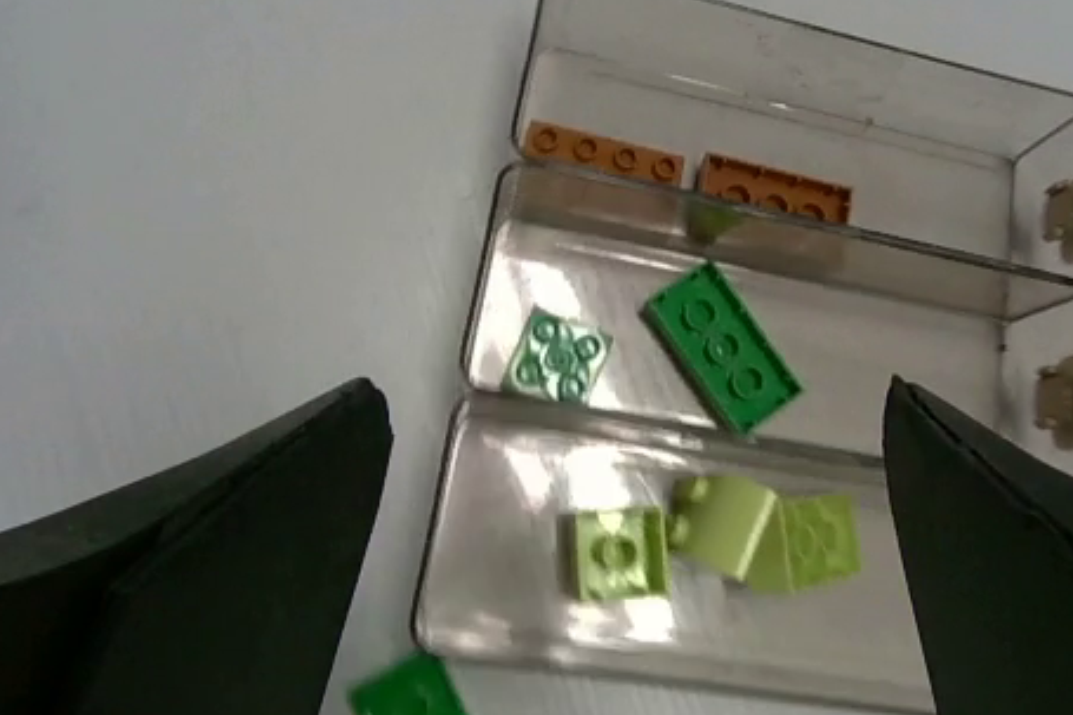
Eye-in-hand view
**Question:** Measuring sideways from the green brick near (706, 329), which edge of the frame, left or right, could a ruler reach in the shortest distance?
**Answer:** right

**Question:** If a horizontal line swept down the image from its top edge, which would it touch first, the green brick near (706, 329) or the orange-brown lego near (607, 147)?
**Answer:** the orange-brown lego

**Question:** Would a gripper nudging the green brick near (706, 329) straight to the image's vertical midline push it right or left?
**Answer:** left

